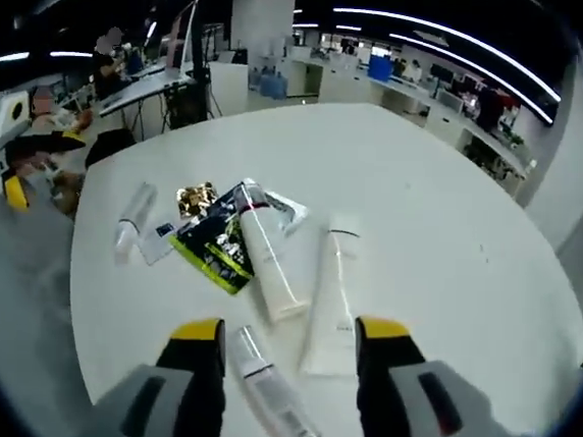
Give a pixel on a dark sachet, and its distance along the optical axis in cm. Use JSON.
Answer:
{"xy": [216, 249], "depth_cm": 23.9}

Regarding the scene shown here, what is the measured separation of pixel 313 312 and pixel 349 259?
0.07 metres

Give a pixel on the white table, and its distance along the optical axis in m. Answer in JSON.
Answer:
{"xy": [445, 236], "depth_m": 0.297}

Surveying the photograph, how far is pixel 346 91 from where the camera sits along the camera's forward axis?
227.7 cm

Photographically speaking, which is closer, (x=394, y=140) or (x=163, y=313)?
(x=163, y=313)

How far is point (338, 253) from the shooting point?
0.22m

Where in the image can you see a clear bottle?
(267, 388)

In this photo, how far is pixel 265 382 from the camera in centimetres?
12.5

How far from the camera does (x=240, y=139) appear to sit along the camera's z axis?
0.45 m

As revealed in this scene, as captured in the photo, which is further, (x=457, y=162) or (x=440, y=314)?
(x=457, y=162)

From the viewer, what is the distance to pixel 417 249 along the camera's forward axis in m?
0.27

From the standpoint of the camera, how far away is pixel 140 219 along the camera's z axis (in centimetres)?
24.0

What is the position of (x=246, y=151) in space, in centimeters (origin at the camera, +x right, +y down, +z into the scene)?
(-9.1, -13.6, 40.9)

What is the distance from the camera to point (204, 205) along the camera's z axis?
287 mm

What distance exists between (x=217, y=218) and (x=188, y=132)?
336 mm

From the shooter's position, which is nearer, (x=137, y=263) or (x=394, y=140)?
(x=137, y=263)

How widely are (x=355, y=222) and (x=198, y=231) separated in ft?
0.66

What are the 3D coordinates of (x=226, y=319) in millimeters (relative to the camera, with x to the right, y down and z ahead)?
(-63, 98, 186)

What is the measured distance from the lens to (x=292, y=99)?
324.8cm

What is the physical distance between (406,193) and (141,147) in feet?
2.00
